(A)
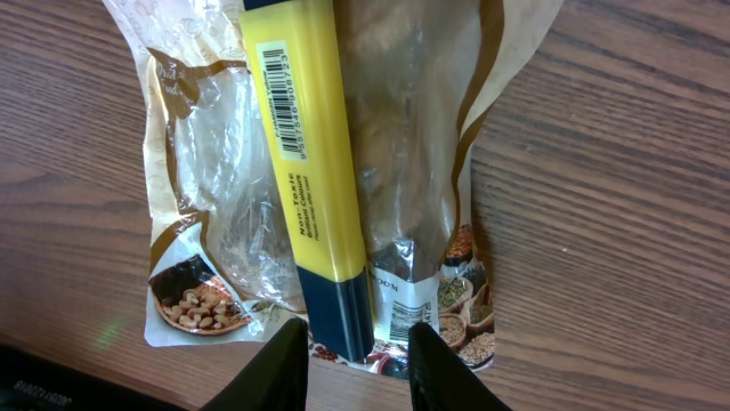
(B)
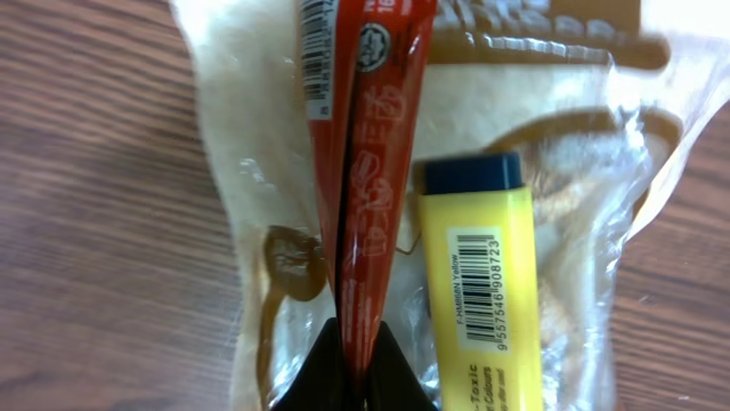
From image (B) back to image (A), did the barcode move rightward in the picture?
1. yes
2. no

2.

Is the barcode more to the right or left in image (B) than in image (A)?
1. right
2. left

1.

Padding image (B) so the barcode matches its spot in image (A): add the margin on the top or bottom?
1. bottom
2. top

1.

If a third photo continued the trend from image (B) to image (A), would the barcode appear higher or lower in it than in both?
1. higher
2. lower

1.

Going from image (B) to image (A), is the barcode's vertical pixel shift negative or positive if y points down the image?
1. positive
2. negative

2.

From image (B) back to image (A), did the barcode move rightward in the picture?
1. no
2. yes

1.

